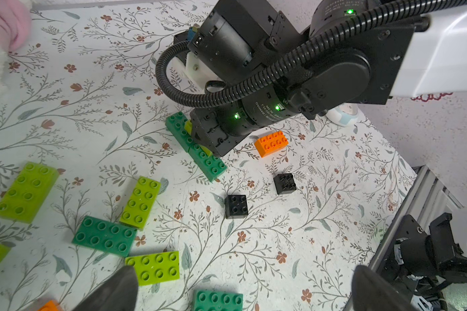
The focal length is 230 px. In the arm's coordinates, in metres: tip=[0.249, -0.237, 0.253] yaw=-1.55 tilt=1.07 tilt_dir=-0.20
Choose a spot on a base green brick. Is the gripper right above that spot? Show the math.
Base green brick: at (155, 267)
Spot straight below the gripper: (178, 292)
Gap right in the image: about -0.033 m
Gap up in the image: about 0.025 m
Image right, in the arm's axes = (cos(yaw), sin(yaw)) = (cos(-1.55), sin(-1.55)) = (0.021, -1.000)
Image up, in the arm's axes = (-sin(yaw), cos(yaw)) = (1.000, 0.021)
Move = gap right * image right + gap up * image up = -0.033 * (0.021, -1.000) + 0.025 * (1.000, 0.021) = (0.024, 0.034) m
Goal = tip + move = (0.249, -0.237) + (0.024, 0.034) = (0.273, -0.203) m
Distance to move = sqrt(0.024^2 + 0.034^2) = 0.042 m
Lined up (within 0.02 m)? 0.042 >= 0.02, so no
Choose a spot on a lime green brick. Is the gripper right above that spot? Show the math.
Lime green brick: at (18, 207)
Spot straight below the gripper: (178, 292)
Gap right in the image: about -0.193 m
Gap up in the image: about 0.078 m
Image right, in the arm's axes = (cos(yaw), sin(yaw)) = (cos(-1.55), sin(-1.55)) = (0.021, -1.000)
Image up, in the arm's axes = (-sin(yaw), cos(yaw)) = (1.000, 0.021)
Move = gap right * image right + gap up * image up = -0.193 * (0.021, -1.000) + 0.078 * (1.000, 0.021) = (0.074, 0.195) m
Goal = tip + move = (0.249, -0.237) + (0.074, 0.195) = (0.323, -0.042) m
Distance to move = sqrt(0.074^2 + 0.195^2) = 0.209 m
Lined up (within 0.02 m)? 0.209 >= 0.02, so no
